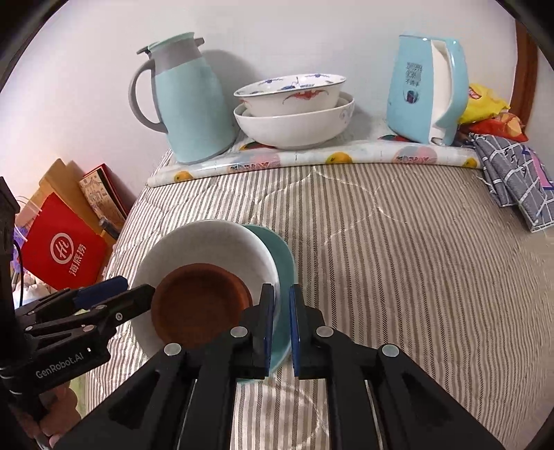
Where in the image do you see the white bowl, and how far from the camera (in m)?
(207, 242), 0.171 m

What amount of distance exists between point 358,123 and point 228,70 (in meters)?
0.283

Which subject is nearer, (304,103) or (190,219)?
(304,103)

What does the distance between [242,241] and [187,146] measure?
26.9 centimetres

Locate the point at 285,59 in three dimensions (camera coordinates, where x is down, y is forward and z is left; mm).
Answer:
(-339, 306, -7)

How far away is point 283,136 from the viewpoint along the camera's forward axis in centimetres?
26.6

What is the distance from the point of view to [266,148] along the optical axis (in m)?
0.328

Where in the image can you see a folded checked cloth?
(516, 176)

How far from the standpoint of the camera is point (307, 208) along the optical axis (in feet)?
0.836

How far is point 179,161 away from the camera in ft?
1.174

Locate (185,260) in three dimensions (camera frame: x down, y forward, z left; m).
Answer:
(0.022, 0.173, 0.085)

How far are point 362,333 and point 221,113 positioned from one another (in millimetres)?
380

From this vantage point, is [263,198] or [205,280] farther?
[263,198]

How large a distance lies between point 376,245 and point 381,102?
35.6 centimetres

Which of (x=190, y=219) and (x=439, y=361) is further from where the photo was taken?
(x=190, y=219)

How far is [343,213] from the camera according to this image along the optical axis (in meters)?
0.242

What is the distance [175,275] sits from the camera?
0.149 m

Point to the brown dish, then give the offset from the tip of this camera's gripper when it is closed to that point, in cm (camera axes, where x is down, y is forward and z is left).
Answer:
(200,305), offset (1.4, 1.3, 6.0)

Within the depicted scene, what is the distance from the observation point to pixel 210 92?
10.90 inches

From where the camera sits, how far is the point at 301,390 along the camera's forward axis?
0.477 ft

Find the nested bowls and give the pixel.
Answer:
(294, 110)
